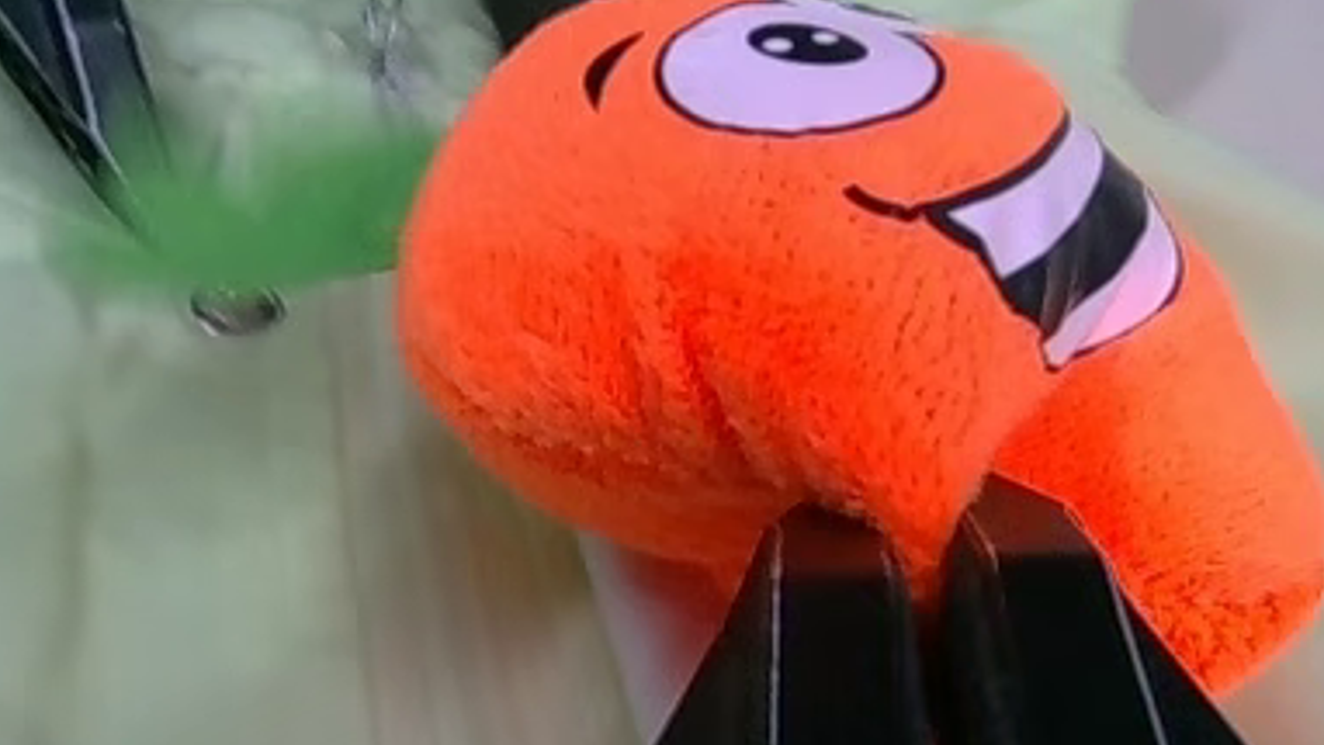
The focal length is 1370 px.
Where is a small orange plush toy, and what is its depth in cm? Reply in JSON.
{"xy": [757, 251], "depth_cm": 9.3}
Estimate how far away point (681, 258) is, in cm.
9.5
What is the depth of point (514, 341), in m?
0.10
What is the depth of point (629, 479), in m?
0.10
